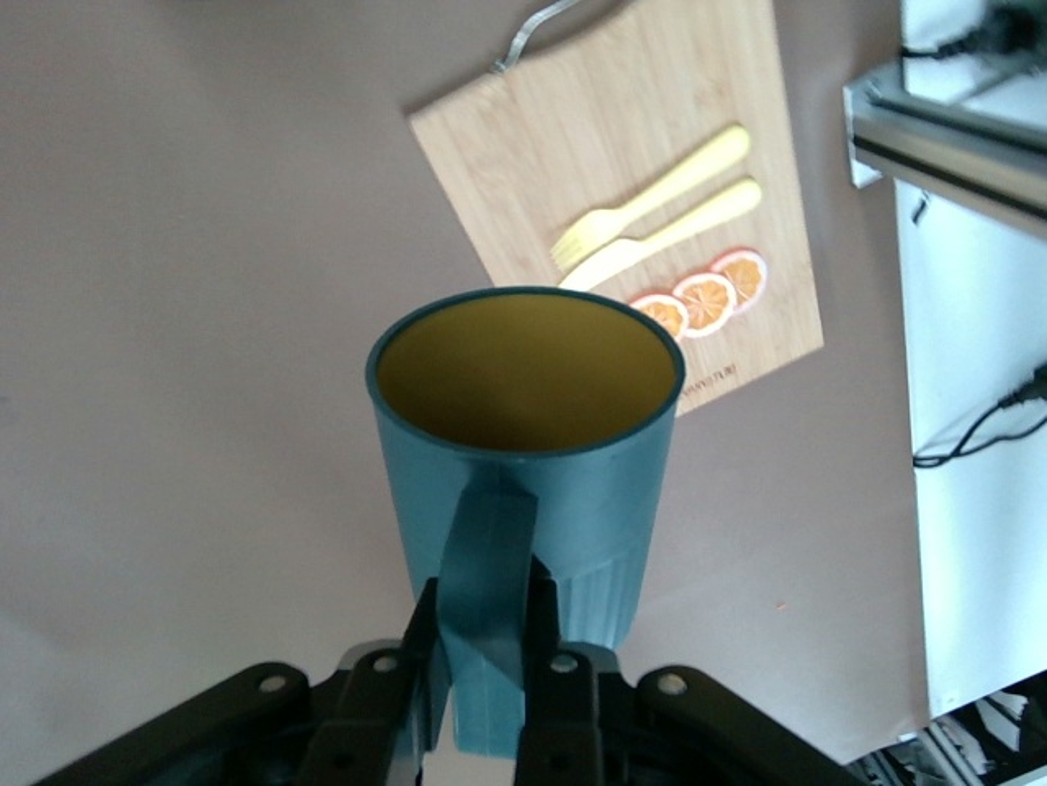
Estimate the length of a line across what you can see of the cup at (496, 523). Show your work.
Physical span ≈ 7.0 cm
Endpoints: (402, 544), (659, 487)
Span in the image = sqrt((659 - 402)^2 + (544 - 487)^2) = 263 px
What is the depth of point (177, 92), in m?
0.367
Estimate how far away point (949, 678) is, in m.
1.108
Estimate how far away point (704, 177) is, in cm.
44.5
